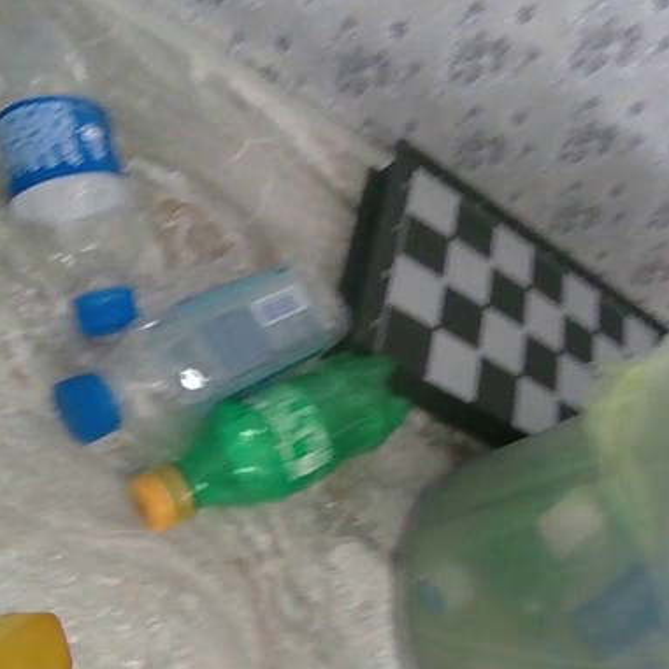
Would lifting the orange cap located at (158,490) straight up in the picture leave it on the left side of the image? yes
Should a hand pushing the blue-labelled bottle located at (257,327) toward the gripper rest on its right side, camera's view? no
